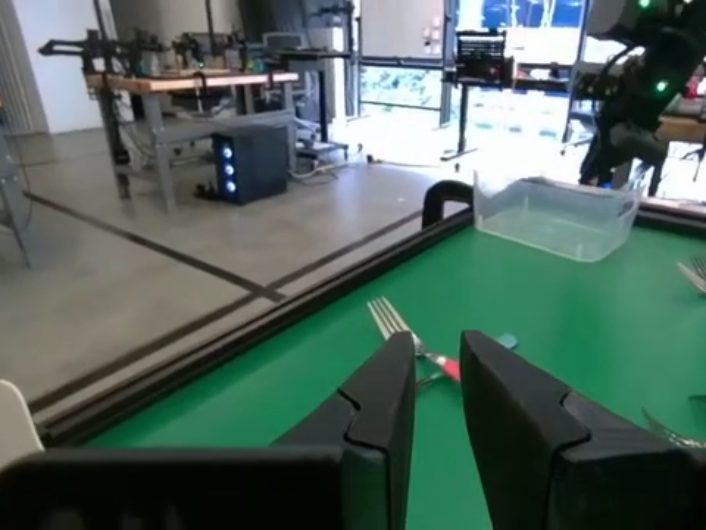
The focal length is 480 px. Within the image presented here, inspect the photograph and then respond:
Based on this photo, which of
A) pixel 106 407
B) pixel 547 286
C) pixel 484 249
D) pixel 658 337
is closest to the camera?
pixel 106 407

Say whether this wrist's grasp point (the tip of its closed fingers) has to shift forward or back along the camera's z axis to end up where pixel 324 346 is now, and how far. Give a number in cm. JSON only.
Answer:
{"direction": "forward", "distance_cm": 30.3}

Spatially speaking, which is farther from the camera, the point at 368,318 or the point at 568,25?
the point at 568,25

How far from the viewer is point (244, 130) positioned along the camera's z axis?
327.2cm

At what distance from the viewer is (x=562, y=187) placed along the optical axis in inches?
23.24

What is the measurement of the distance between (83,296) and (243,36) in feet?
7.643

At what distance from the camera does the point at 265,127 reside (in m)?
3.382

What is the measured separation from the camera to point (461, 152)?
4.113 m

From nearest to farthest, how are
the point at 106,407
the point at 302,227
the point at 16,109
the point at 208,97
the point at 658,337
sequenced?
the point at 106,407 < the point at 658,337 < the point at 302,227 < the point at 208,97 < the point at 16,109

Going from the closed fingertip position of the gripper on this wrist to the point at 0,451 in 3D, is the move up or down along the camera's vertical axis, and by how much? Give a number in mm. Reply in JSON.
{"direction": "down", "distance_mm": 70}

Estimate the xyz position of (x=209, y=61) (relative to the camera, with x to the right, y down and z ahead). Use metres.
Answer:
(-1.031, -1.474, 3.541)

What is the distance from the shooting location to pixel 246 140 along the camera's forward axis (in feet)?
10.777

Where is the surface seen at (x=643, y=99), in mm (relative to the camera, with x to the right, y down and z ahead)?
(316, -180, 492)

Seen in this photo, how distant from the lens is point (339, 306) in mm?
471

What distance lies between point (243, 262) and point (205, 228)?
619mm

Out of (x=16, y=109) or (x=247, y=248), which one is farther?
(x=16, y=109)

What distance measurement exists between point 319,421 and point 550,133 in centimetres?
439.4

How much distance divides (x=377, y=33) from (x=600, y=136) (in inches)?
177.26

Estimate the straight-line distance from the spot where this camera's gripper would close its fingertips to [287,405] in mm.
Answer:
259

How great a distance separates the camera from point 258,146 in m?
3.366

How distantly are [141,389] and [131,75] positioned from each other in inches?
130.36

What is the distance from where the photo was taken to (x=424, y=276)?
53.0 cm

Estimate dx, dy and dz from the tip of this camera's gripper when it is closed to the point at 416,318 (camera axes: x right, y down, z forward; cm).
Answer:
(4.2, 3.1, 34.0)

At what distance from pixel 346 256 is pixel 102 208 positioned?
190.5 cm

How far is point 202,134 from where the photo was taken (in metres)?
3.253

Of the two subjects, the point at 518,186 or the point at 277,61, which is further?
the point at 277,61

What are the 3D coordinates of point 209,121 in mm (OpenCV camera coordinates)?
(-970, -976, 3335)
